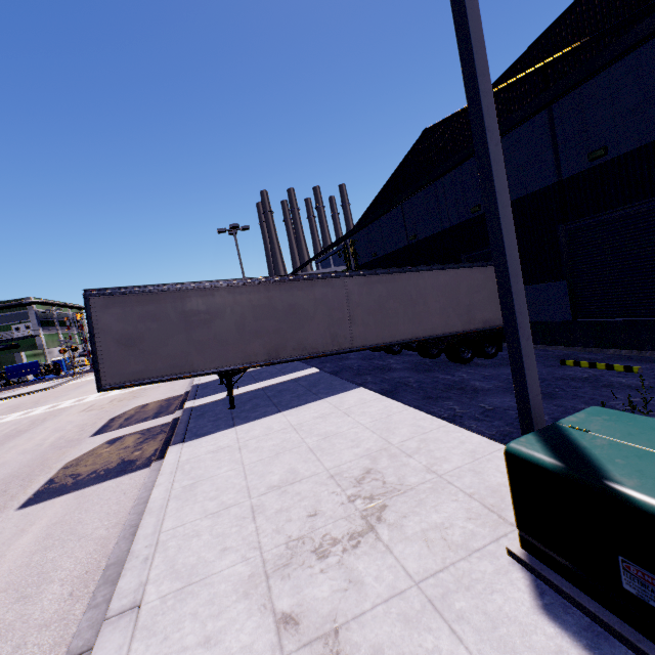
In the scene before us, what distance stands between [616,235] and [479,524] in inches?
449

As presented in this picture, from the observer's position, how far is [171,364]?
31.6 ft

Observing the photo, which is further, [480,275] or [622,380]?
[480,275]

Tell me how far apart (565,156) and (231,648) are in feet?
48.8

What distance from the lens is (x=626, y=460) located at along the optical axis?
240 centimetres

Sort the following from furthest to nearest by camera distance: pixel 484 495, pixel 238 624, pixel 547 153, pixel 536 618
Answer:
pixel 547 153 → pixel 484 495 → pixel 238 624 → pixel 536 618

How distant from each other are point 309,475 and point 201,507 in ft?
5.59

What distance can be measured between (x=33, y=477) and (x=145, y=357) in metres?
4.05

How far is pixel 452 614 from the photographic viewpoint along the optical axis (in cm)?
264

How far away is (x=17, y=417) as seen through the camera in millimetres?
19469

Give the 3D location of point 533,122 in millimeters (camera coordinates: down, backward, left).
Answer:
(-7421, -11844, -7458)

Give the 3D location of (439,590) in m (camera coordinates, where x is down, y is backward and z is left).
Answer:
(2.30, -2.88, -0.98)

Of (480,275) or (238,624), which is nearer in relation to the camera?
(238,624)

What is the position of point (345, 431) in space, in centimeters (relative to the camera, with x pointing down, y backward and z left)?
(215, -677, -37)

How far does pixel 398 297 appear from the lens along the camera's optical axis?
477 inches

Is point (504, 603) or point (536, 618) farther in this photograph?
point (504, 603)

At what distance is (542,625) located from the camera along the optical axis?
2.43 m

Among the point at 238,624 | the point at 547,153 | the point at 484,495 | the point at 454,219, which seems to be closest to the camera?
the point at 238,624

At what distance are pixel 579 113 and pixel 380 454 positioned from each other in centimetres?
1254

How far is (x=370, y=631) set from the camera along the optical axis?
2.64 metres

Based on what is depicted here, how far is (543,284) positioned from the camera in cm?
1278

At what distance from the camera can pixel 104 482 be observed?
7328 millimetres

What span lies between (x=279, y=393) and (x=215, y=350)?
2603 mm
